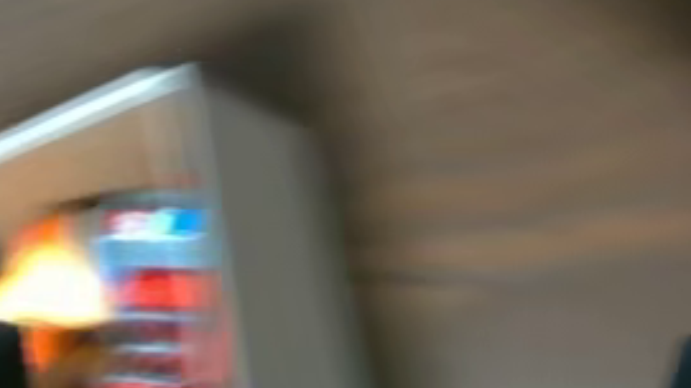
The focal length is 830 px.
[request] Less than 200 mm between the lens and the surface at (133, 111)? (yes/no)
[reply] no
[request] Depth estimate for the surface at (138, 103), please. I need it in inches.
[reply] 10.8 in
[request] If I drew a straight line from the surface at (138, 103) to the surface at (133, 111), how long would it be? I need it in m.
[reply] 0.005 m
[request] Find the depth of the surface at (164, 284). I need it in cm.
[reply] 29.4 cm
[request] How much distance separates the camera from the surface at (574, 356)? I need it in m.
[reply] 0.302 m
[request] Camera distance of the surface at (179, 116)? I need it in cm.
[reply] 26.3 cm
